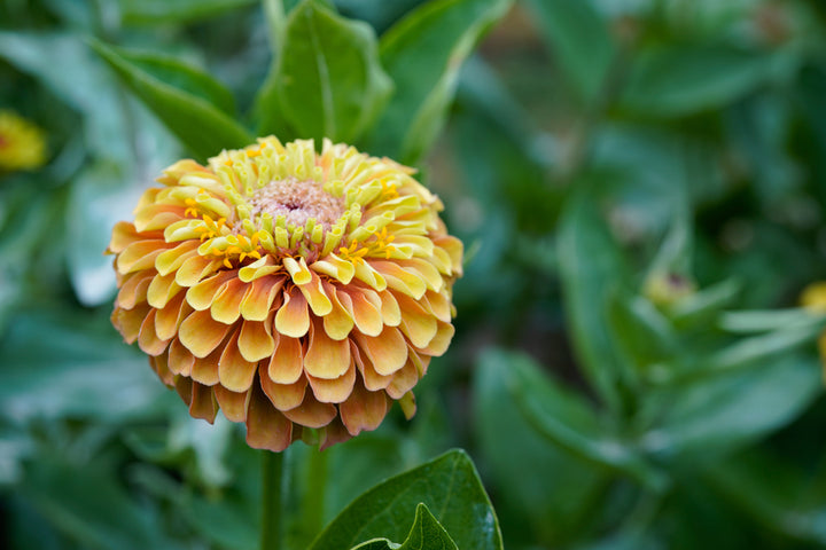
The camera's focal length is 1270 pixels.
1. I'd like the distance from the camera to the green stem at (316,492). [centimetres]
Maybe 32.6 cm.
2. Estimate the true distance between the green stem at (316,492) and the yellow petal at (235,368). [centimetres]
They're about 9.0 cm apart.
3. How far away does the yellow petal at (235,368) sit from the point where this was shot? [centimetres]
Its depth is about 24.5 cm.
4. More than 11 cm between the camera and the flower petal at (266,424)? Return a boolean.
True
5. What's the 3D distance the point at (43,338) to the flower petal at (266,424)? [centimetres]
Straight line: 24.4 cm.
6. How far away does the point at (265,303) sit from the point where this was shot? [centimetres]
Maybe 24.6 cm.
7. The point at (230,387) vs the point at (788,392): is the first one farther from the camera? Return a boolean.
False
8. If I'm looking through this camera, how far away is the point at (43,338)? [centimetres]
Close to 46.9 cm.
